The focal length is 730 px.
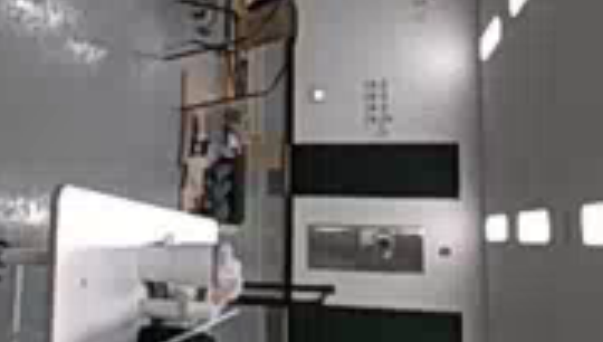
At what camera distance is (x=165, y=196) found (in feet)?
14.117

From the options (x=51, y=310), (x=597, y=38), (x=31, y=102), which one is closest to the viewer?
(x=51, y=310)

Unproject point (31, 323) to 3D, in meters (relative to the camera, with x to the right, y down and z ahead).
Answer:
(-0.945, 0.543, 2.452)

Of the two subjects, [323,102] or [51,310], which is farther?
[323,102]

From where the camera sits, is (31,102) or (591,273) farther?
(591,273)

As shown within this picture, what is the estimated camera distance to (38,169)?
8.356ft

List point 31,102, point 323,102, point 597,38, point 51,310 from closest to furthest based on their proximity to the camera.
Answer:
point 51,310
point 31,102
point 597,38
point 323,102

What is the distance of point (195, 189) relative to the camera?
191.68 inches

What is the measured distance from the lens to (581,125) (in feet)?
19.084

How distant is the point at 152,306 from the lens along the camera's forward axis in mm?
1488

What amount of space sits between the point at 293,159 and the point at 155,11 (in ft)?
17.752

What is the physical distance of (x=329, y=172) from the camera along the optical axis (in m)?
9.283

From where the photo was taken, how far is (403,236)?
30.259 feet

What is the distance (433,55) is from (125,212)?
794.2cm

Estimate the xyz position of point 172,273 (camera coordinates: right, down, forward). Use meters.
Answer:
(-0.264, 0.208, 1.467)

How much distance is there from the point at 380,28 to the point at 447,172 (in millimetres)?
1884

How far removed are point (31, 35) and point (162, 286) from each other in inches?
53.73

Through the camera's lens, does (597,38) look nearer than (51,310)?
No

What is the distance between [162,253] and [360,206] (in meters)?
7.829

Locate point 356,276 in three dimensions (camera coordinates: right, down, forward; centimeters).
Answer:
(61.5, 128.4, 932.8)

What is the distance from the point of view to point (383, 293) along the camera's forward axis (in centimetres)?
930.6

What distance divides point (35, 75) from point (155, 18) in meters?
1.594

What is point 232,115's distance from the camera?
5684 millimetres
